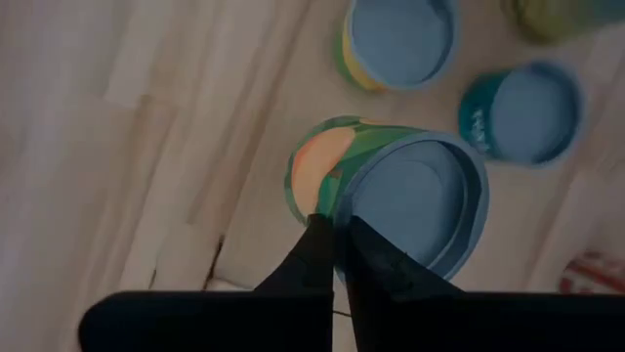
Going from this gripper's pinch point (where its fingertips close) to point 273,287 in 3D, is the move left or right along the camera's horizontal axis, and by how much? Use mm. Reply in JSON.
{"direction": "left", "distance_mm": 18}

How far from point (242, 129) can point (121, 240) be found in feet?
0.407

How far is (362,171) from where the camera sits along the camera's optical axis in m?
0.097

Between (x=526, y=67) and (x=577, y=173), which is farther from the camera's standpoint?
(x=577, y=173)

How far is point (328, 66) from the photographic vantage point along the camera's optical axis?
0.245m

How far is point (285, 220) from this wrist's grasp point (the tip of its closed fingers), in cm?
14.9

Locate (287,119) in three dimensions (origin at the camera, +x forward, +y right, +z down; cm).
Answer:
(24.5, -2.1, -4.6)

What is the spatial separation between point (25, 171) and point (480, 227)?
287 millimetres

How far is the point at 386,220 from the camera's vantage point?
11.4 centimetres

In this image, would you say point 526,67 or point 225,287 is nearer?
point 526,67

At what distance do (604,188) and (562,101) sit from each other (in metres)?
0.166

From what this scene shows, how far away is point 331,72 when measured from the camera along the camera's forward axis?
246mm

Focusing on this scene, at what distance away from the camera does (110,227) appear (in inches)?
9.25

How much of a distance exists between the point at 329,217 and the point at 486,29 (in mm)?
243

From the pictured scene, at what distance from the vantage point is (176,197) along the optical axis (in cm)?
24.0

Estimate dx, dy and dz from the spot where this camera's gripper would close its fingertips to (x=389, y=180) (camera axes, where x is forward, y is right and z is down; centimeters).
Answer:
(0.1, 1.6, -1.9)

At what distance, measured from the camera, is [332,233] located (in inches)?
3.52

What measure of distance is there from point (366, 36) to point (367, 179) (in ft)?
0.339

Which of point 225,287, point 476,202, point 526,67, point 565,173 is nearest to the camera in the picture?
point 476,202

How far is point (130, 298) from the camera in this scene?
0.035 metres

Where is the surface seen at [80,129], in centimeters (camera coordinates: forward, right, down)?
(22.4, -16.7, -3.5)

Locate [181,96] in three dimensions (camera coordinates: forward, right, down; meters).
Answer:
(0.231, -0.098, -0.061)

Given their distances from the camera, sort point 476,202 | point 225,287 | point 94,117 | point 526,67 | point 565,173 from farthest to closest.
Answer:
point 565,173
point 225,287
point 94,117
point 526,67
point 476,202

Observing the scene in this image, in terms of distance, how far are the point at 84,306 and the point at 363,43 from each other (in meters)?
0.274

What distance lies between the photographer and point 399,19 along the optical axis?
0.579ft

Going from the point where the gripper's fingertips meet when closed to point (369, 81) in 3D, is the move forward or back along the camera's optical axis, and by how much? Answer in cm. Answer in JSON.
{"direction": "forward", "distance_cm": 8.2}

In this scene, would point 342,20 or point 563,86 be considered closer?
point 563,86
